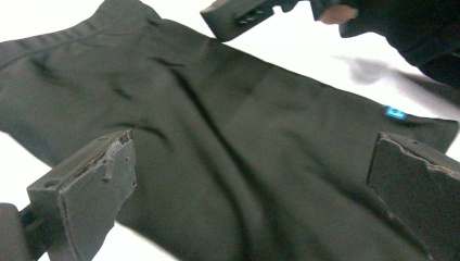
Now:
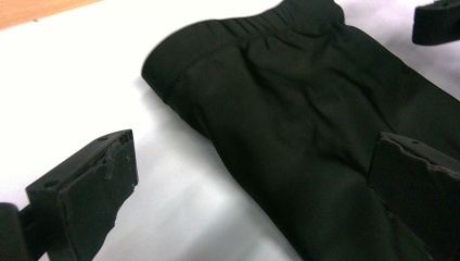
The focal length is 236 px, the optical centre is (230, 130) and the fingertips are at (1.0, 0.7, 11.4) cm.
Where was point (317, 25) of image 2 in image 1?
[130, 25]
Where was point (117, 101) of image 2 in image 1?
out of view
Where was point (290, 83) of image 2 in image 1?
[95, 77]
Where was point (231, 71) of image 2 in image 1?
[22, 78]
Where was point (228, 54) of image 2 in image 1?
[20, 66]
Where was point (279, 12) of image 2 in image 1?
[90, 21]
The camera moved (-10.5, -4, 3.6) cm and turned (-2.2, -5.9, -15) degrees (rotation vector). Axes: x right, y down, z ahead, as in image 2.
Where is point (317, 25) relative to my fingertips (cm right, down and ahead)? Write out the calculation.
Same point in image 1: (130, 25)
Lens distortion: small
Without the rotation = (130, 25) rotated by (2.2, 5.9, 15) degrees = (187, -2)
Disparity in x = 187 - 317 = -130 px
Pixels from centre = 187 - 230 = -43 px
Depth = (focal length * move right - pixels from centre * move ahead) / disparity = (236 * (-10.5) - (-43) * 3.6) / (-130) = (-2478 - (-154.8)) / (-130) = -2323.2 / (-130) = 17.9 cm
Right of the camera = (x - centre x) * depth / focal length = (317 - 230) * 17.9 / 236 = 6.6 cm
Down from the camera = (y - centre y) * depth / focal length = (25 - 130) * 17.9 / 236 = -8.0 cm
From the fingertips = (right, down, depth) - fingertips = (6.6, -8.0, 17.9) - (1.0, 0.7, 11.4) = (5.6, -8.7, 6.5) cm
Is that point where the fingertips would close? no
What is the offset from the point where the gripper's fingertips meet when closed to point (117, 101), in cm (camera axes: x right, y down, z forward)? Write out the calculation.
Same point in image 1: out of view, so can't triangulate
Estimated depth ≈ 15.0 cm
Right of the camera = (x - centre x) * depth / focal length = (117 - 230) * 15.0 / 236 = -7.2 cm
Down from the camera = (y - centre y) * depth / focal length = (101 - 130) * 15.0 / 236 = -1.8 cm
From the fingertips = (right, down, depth) - fingertips = (-7.2, -1.8, 15.0) - (1.0, 0.7, 11.4) = (-8.2, -2.5, 3.6) cm
Is that point where the fingertips would close? no
